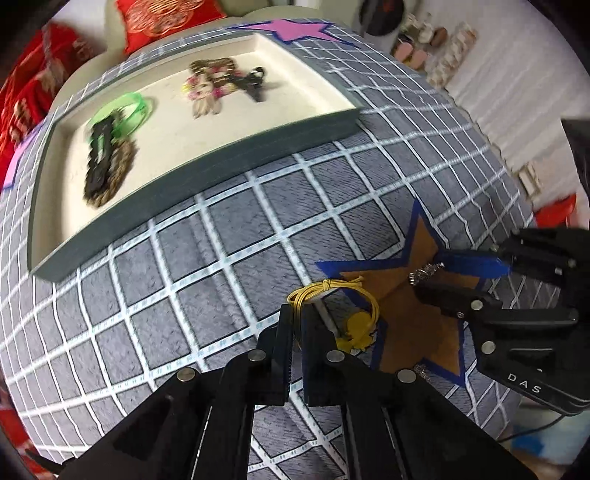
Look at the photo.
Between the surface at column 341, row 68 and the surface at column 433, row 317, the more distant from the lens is the surface at column 341, row 68.
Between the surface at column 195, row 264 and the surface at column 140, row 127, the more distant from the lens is the surface at column 140, row 127.
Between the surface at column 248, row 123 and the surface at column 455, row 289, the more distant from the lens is the surface at column 248, row 123.
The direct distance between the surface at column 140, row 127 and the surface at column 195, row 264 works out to 15.2 cm.
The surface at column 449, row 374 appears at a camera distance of 12.8 cm.
